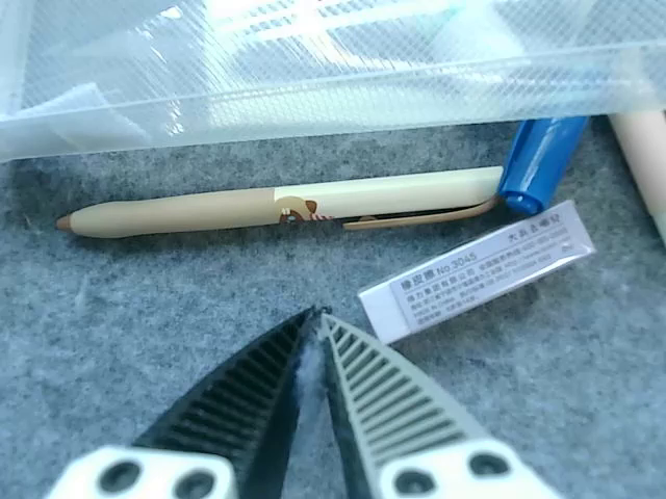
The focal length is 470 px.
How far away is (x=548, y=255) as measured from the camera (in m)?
0.12

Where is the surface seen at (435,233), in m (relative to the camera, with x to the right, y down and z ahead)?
(0.030, -0.005, 0.138)

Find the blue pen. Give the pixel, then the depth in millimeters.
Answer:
(541, 167), 125 millimeters

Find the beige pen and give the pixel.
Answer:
(282, 203)

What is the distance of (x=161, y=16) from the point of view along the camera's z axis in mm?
151

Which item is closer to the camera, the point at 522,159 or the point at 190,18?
the point at 522,159

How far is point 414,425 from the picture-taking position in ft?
0.29

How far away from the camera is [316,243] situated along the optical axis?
0.14 m

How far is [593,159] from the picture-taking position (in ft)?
0.44

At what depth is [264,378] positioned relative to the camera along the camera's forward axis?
10.5 cm

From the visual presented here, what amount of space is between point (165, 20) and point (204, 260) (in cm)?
7.8

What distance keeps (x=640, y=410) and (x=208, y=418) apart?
114 mm

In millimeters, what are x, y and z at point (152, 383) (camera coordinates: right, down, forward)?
(-54, 40, 142)

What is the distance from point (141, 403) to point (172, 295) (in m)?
0.03

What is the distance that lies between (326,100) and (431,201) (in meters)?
0.04

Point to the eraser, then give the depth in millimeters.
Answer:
(479, 270), 123 millimeters

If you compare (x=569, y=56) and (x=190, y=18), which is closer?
(x=569, y=56)

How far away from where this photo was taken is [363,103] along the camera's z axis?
0.412 ft

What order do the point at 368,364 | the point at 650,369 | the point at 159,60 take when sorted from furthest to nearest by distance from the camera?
the point at 159,60
the point at 650,369
the point at 368,364

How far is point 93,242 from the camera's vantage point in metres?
0.15
